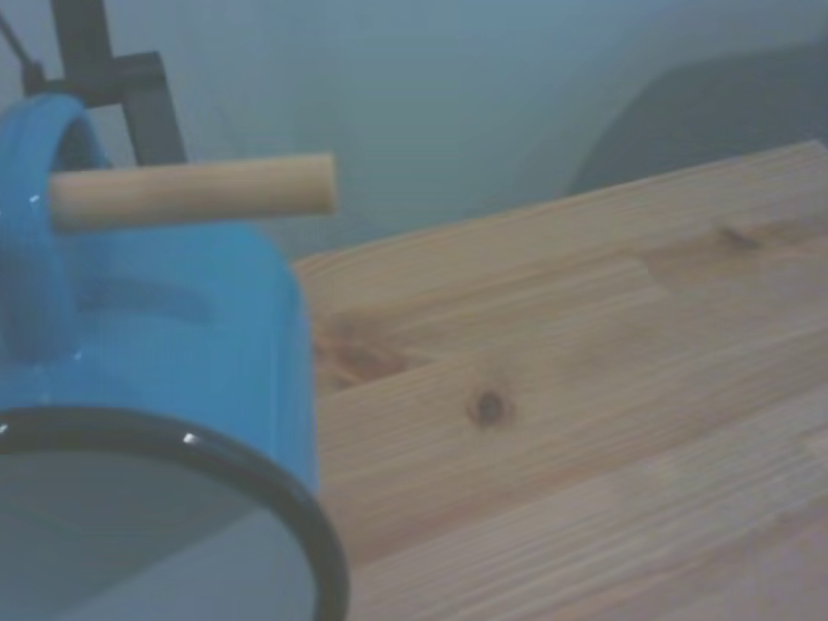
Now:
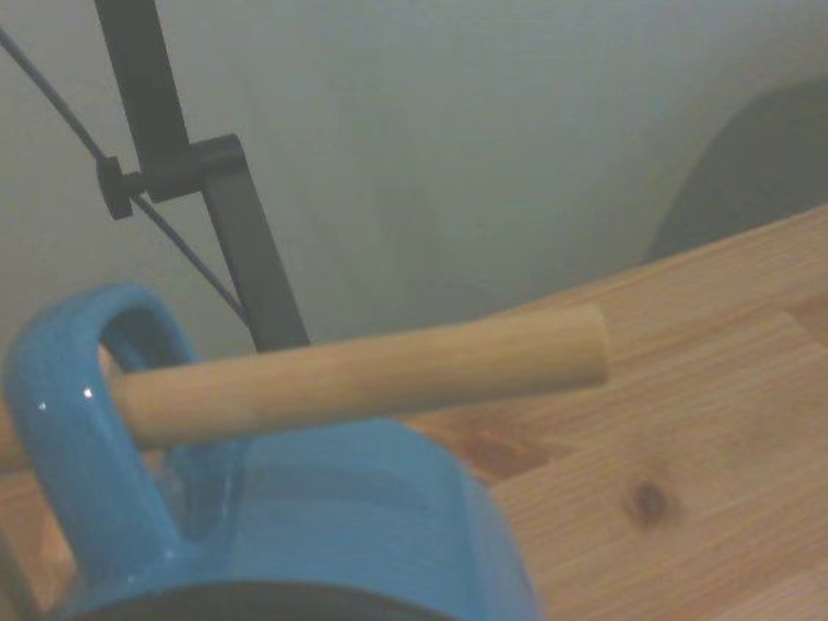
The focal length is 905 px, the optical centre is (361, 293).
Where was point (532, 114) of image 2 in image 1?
[453, 69]
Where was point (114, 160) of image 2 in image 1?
[38, 65]
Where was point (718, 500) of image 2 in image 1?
[547, 410]
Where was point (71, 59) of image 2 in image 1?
out of view
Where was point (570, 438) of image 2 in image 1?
[430, 350]
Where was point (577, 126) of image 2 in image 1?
[496, 85]
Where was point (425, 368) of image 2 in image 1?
[204, 187]
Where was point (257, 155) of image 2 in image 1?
[185, 81]
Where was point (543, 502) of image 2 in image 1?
[398, 400]
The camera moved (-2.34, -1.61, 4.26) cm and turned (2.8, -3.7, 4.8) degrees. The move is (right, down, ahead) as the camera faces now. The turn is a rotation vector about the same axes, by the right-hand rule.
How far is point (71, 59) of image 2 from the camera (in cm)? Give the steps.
In image 1: out of view, so can't triangulate
Depth by eye ≈ 55.3 cm
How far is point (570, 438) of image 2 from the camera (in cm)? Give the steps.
In image 1: (430, 350)
Lens distortion: small
With the camera's turn undone = (430, 350) rotated by (-2.8, 3.7, -4.8) degrees = (496, 387)
Parallax in x = 496 - 570 = -74 px
Pixels from centre = 496 - 361 = 135 px
Depth = (focal length × move right - pixels from centre × move ahead) / parallax = (905 × (-2.34) - 135 × 4.26) / (-74) = (-2117.7 - 575.1) / (-74) = -2692.8 / (-74) = 36.4 cm
